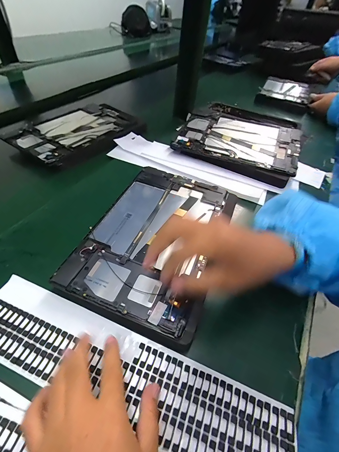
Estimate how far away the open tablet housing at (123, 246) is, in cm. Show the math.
Endpoints: (185, 178), (116, 323)
Real size: about 21.3 cm
Size in pixels = sqrt((185 - 116)^2 + (323 - 178)^2) = 161 px
Focal length: about 230 px
Depth = focal length * real size / size in pixels = 230 * 21.3 / 161 = 30.4 cm
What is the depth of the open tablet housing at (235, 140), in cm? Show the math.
Endpoints: (177, 129), (297, 169)
Real size: about 26.8 cm
Size in pixels = sqrt((297 - 177)^2 + (169 - 129)^2) = 126 px
Depth = focal length * real size / size in pixels = 230 * 26.8 / 126 = 48.9 cm
